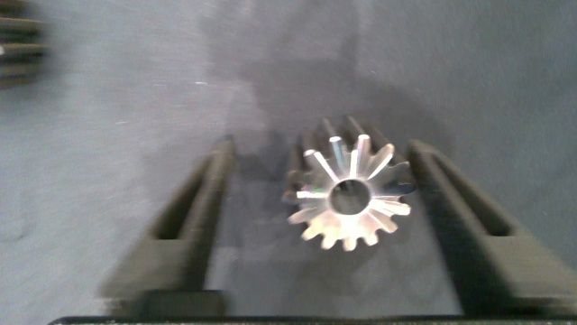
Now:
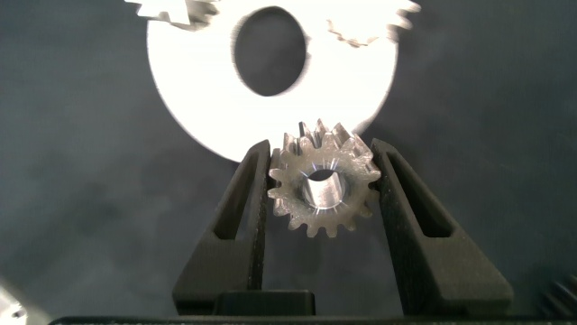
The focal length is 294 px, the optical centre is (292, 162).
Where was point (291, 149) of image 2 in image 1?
moved
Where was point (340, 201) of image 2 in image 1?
moved
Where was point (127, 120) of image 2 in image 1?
out of view
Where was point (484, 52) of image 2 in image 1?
out of view
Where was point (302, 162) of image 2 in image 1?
moved
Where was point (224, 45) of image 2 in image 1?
out of view
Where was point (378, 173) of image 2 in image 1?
on the gripper
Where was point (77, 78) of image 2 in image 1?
out of view
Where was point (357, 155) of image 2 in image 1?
moved
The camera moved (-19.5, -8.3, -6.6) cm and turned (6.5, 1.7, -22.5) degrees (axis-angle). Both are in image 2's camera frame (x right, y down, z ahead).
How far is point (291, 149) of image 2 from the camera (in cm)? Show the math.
Match in image 1: it moved, so can't triangulate
Estimated depth ~ 10.3 cm
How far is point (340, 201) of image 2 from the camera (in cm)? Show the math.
Match in image 1: it moved, so can't triangulate
Estimated depth ~ 10.6 cm
